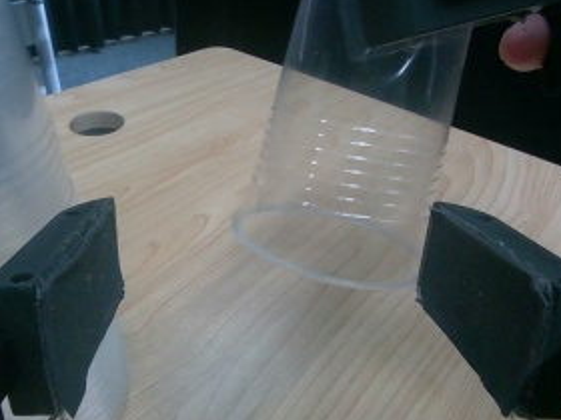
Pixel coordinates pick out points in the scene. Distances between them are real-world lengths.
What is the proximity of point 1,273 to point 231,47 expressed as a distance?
4.853 ft

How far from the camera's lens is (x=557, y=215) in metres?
0.350

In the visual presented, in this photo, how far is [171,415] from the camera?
0.611 ft

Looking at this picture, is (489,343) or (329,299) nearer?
(489,343)

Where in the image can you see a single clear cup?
(357,163)

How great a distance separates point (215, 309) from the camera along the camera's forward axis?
0.236 m

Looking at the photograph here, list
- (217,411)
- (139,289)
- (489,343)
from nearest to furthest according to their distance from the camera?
(489,343), (217,411), (139,289)

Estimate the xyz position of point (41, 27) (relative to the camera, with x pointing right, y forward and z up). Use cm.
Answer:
(-84.1, 143.7, 64.8)

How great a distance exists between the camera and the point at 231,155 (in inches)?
14.36

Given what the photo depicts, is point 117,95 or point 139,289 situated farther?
point 117,95

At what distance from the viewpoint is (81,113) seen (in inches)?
15.66

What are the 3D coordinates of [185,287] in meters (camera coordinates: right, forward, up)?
(-0.055, 0.245, -0.044)

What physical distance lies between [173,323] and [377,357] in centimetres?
10.6

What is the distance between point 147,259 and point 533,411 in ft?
0.721

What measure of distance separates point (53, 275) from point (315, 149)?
0.299 feet

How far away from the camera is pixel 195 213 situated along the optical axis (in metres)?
0.299

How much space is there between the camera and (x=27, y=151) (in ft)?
0.343

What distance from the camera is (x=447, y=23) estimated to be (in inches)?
4.19
